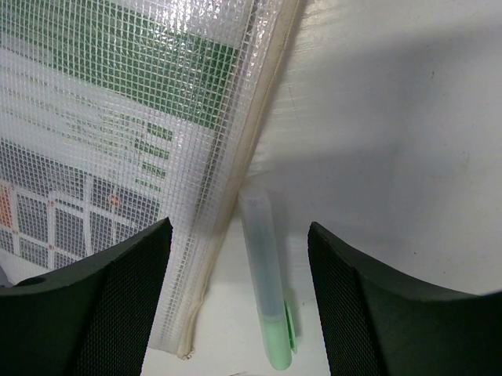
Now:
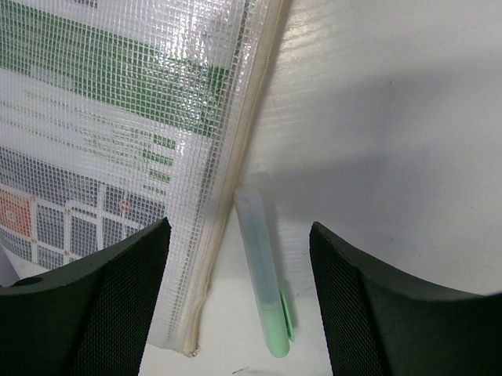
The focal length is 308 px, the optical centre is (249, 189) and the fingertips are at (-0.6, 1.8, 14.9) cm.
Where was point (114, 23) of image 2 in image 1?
out of view
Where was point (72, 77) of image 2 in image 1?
[50, 50]
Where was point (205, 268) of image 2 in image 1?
[203, 272]
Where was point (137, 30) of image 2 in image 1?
out of view
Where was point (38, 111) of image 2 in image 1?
[12, 89]
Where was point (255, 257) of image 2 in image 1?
[260, 265]
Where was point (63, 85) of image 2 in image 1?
[41, 60]
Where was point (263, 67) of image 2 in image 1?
[281, 48]
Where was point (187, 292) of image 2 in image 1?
[183, 296]
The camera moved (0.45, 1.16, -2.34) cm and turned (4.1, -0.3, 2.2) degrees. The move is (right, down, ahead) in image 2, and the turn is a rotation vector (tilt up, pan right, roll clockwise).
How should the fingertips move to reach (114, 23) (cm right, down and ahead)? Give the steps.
Match in image 1: out of view, so can't triangulate
Depth by eye ≈ 15.7 cm
Right of the camera ≈ -7.0 cm
Down from the camera ≈ -8.6 cm
Offset = (right, down, depth) - fingertips = (-7.0, -8.6, 15.7) - (-0.6, 1.8, 14.9) = (-6.4, -10.4, 0.8) cm
Between the fingers? no
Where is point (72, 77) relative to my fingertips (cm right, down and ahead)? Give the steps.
Match in image 1: (50, 50)
Lens distortion: small
Corrected for the turn = (50, 50) rotated by (-4.1, 0.3, -2.2) degrees = (53, 84)
Disparity in x = 53 - 72 = -19 px
Pixels from centre = 53 - 249 = -196 px
Depth = (focal length · move right - pixels from centre · move ahead) / disparity = (308 · 0.45 - (-196) · (-2.34)) / (-19) = (138.6 - 458.64) / (-19) = -320.04 / (-19) = 16.8 cm
Right of the camera ≈ -9.8 cm
Down from the camera ≈ -6.2 cm
Offset = (right, down, depth) - fingertips = (-9.8, -6.2, 16.8) - (-0.6, 1.8, 14.9) = (-9.2, -8.0, 1.9) cm
Between the fingers? no
